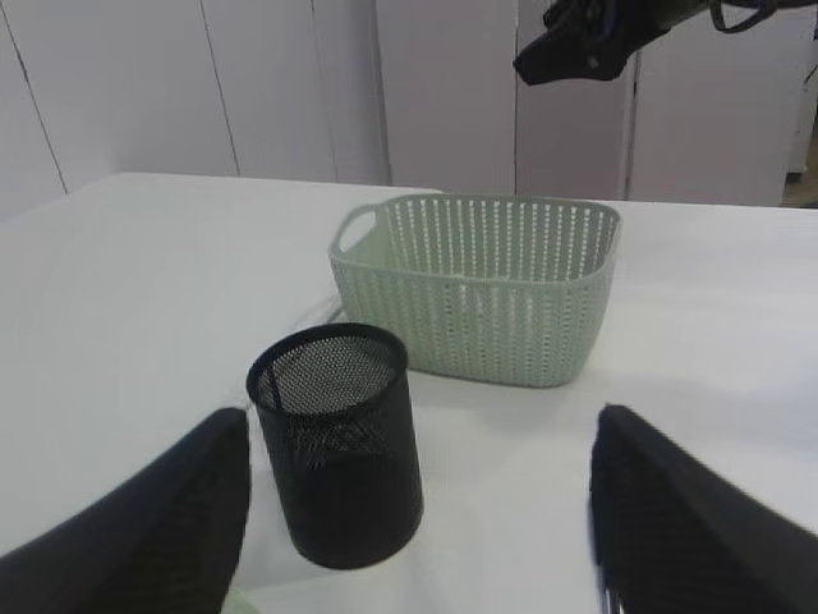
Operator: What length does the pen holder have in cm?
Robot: 13.3 centimeters.
